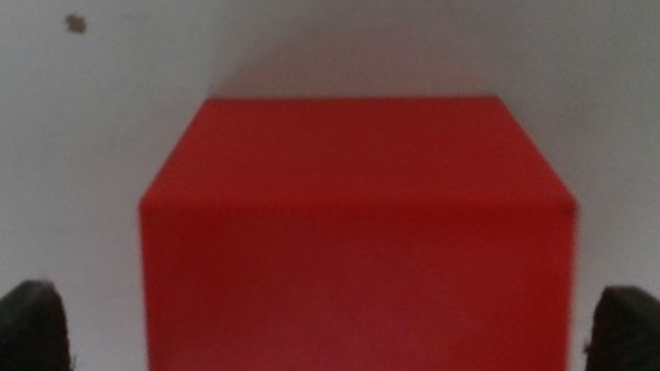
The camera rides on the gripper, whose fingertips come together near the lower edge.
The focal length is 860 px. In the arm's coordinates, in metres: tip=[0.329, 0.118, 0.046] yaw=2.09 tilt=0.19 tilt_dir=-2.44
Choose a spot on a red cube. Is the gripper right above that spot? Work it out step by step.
Red cube: pixel (356, 278)
Spot straight below the gripper: (320, 354)
Offset right in the image ≈ 0.004 m
Offset up in the image ≈ 0.017 m
Image right, in the arm's axes = (cos(yaw), sin(yaw)) = (cos(2.09), sin(2.09)) = (-0.496, 0.868)
Image up, in the arm's axes = (-sin(yaw), cos(yaw)) = (-0.868, -0.496)
Move = offset right × image right + offset up × image up = 0.004 × (-0.496, 0.868) + 0.017 × (-0.868, -0.496) = (-0.017, -0.005) m
New position = tip + move = (0.329, 0.118) + (-0.017, -0.005) = (0.312, 0.113) m
Length of the move = √((-0.017)² + (-0.005)²) = 0.018 m
Lined up (within 0.02 m)? 0.018 < 0.02, so yes
